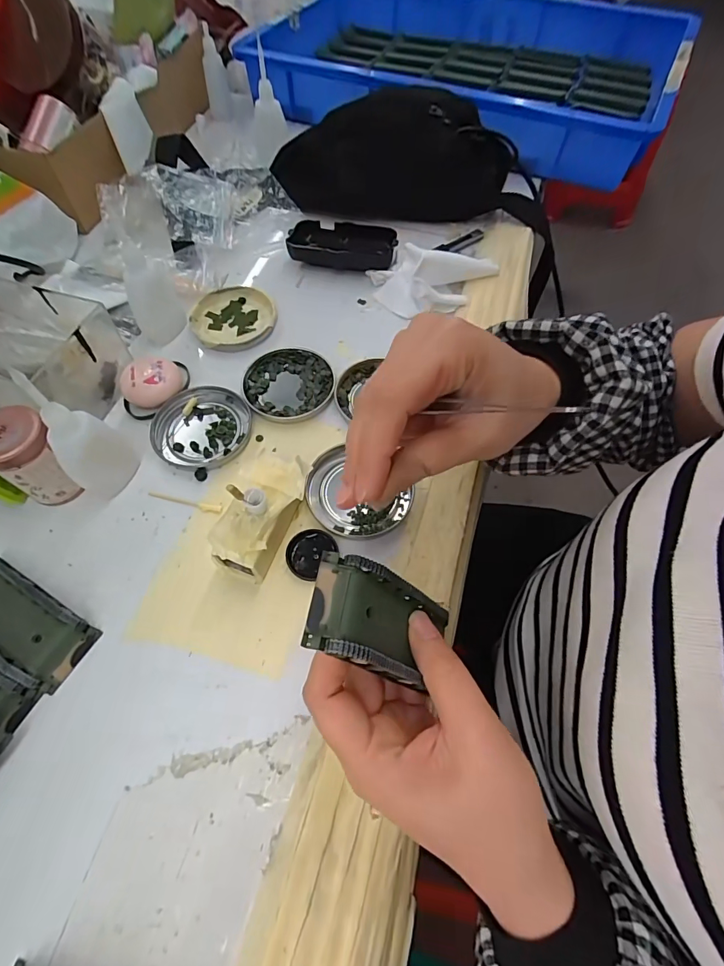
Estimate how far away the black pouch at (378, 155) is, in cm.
46.9
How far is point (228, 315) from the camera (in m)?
0.401
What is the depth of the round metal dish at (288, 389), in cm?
36.5
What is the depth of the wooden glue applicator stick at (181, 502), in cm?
31.6
